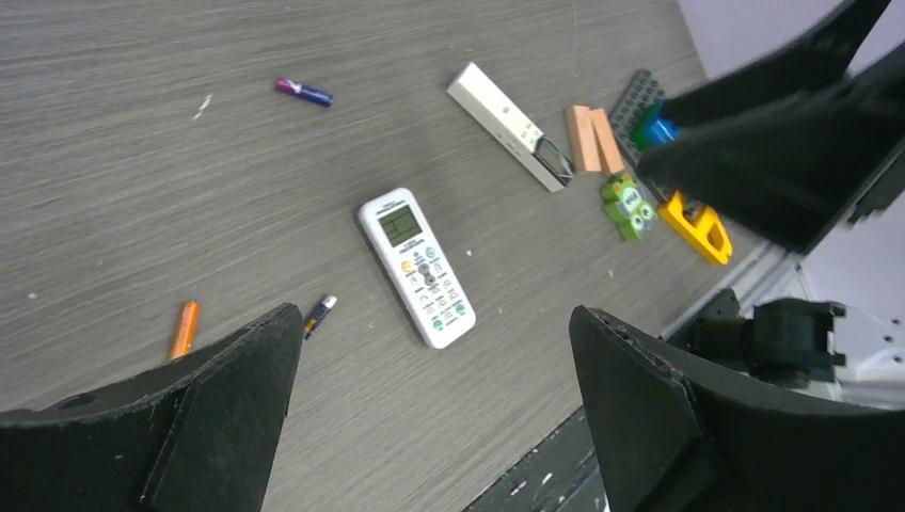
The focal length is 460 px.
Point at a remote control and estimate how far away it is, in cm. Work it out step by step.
Position in the image: (413, 258)
Edge pixels: (380, 196), (455, 338)
Apparent span = sqrt((455 - 380)^2 + (338 - 196)^2) = 161 px
True span: about 13.0 cm
Distance = focal length * true span / apparent span = 460 * 13.0 / 161 = 37.1 cm
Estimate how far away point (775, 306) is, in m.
0.473
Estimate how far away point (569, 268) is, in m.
0.485
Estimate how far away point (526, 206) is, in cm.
46.8
